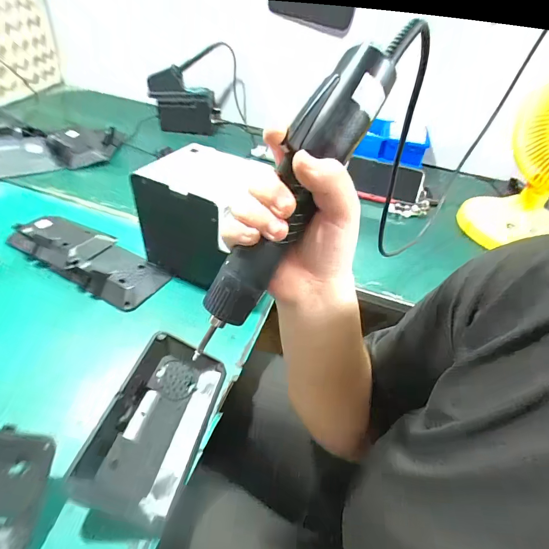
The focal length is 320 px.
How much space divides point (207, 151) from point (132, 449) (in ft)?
1.225

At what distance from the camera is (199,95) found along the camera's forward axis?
0.856 metres

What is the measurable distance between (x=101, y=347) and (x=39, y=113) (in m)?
0.871

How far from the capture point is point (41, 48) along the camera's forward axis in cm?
98.7

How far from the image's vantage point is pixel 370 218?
0.671 meters

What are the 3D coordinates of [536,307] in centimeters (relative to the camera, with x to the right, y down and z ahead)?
(16.4, 2.1, 20.1)

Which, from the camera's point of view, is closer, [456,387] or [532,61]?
[456,387]

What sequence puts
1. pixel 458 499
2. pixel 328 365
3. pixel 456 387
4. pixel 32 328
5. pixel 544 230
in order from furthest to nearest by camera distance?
pixel 544 230, pixel 32 328, pixel 328 365, pixel 456 387, pixel 458 499

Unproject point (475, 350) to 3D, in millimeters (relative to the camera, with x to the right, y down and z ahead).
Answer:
(137, 51, 219)

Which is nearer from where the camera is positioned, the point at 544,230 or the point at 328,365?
the point at 328,365

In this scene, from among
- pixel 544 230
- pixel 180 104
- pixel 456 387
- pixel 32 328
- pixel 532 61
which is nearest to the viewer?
pixel 456 387

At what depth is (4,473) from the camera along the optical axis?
0.264 m

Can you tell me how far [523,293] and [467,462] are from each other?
0.114m

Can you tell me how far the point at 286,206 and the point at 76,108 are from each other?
3.554ft

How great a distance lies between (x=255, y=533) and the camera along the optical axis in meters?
0.326

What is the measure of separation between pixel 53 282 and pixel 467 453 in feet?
1.603

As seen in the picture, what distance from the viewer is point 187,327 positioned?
47.7 centimetres

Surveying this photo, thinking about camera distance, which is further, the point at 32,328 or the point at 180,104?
the point at 180,104

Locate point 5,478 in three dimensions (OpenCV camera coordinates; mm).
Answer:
(-219, 166, 262)

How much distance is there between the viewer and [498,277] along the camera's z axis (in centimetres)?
22.7

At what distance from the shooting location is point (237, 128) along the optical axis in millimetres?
905

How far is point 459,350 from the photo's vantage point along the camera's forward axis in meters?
0.230

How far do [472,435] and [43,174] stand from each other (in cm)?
81.4
